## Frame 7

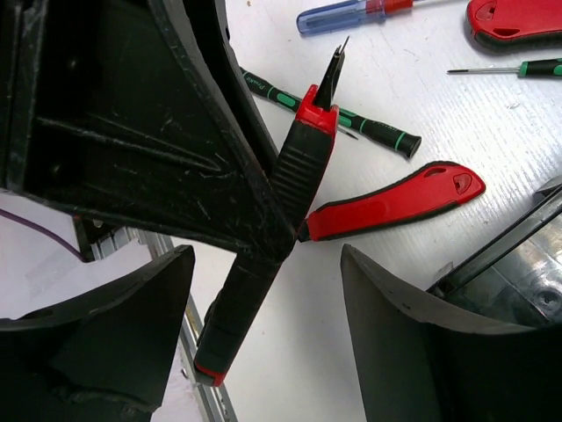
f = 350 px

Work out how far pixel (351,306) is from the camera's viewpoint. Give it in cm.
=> 13.0 centimeters
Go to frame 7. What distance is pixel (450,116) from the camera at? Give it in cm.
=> 27.3 centimeters
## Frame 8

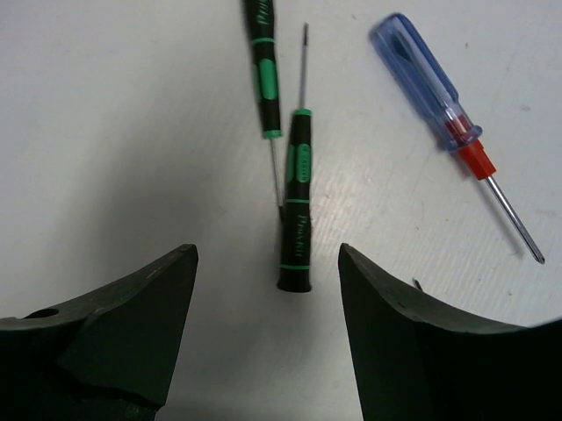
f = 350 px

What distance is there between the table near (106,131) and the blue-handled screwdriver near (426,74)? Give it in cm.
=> 17.5 centimeters
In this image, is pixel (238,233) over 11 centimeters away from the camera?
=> Yes
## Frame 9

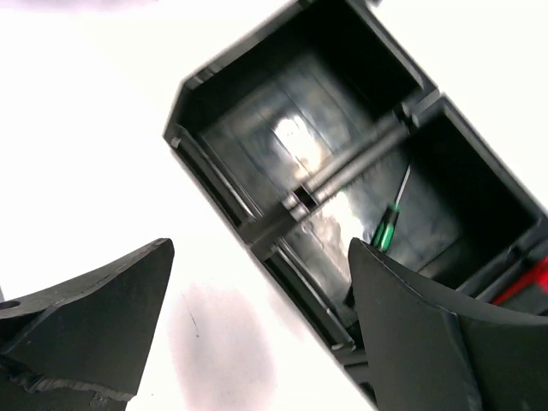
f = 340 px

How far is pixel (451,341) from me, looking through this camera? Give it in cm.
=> 6.5 centimeters
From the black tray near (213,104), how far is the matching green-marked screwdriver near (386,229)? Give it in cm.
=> 18.4 centimeters
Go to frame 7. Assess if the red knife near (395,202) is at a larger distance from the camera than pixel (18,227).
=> No
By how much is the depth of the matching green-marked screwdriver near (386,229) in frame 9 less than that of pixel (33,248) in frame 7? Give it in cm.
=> 22.9 centimeters
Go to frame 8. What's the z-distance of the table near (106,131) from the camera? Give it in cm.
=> 18.5 centimeters
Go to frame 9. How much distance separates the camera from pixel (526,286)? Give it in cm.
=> 20.3 centimeters
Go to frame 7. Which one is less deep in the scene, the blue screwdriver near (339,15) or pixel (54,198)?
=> Pixel (54,198)
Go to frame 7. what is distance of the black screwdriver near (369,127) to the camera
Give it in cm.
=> 28.9 centimeters
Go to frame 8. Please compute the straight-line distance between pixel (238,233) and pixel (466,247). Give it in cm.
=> 13.5 centimeters
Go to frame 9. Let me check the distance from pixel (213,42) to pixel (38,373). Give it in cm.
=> 32.4 centimeters
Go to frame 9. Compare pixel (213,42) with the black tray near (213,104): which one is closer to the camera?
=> The black tray near (213,104)
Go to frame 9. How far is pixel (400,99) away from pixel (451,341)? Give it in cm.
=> 23.8 centimeters
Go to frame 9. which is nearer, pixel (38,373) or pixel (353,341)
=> Pixel (38,373)
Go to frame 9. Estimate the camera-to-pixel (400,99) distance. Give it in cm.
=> 26.4 centimeters
